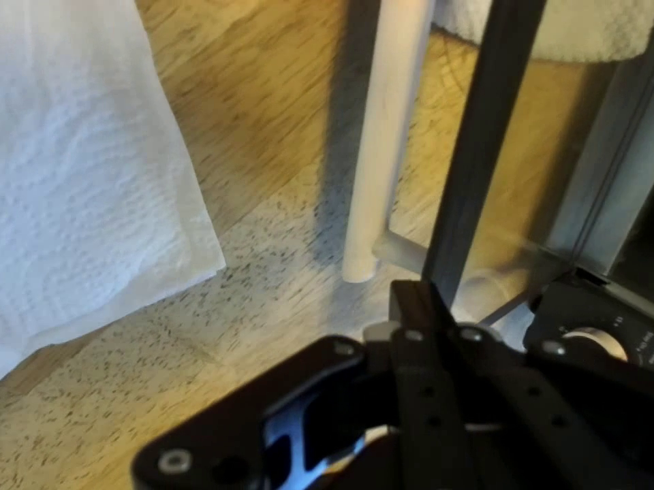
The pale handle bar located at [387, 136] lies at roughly 183 mm from the camera.
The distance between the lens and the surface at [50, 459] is 224 mm.
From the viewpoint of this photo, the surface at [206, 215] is 196 mm away.
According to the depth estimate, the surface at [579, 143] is 301 mm from the camera.
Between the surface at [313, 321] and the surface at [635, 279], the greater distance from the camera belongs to the surface at [635, 279].
